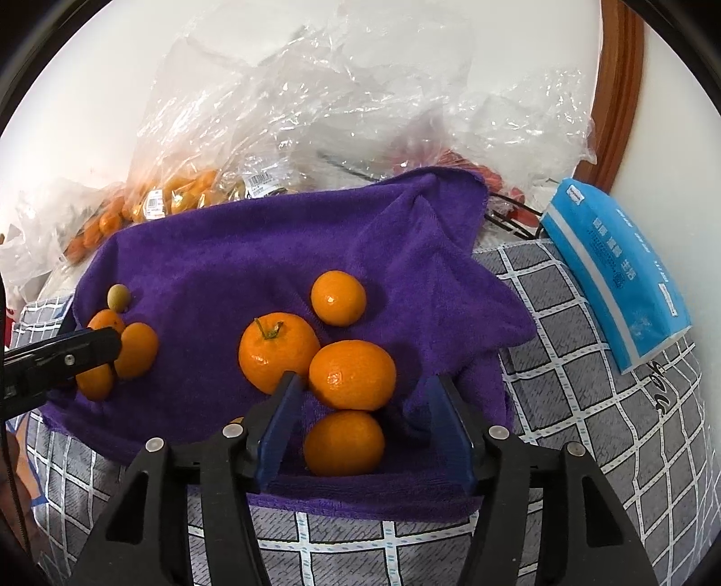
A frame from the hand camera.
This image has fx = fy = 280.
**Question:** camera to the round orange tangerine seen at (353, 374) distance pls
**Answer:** Approximately 11 cm.

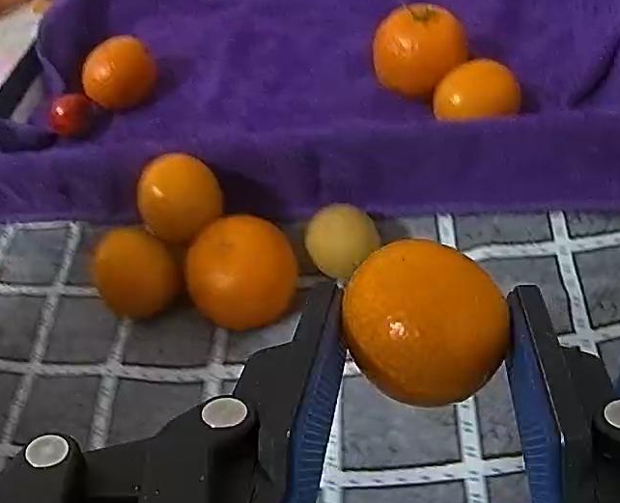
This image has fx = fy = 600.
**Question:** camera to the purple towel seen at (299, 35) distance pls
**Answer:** Approximately 31 cm.

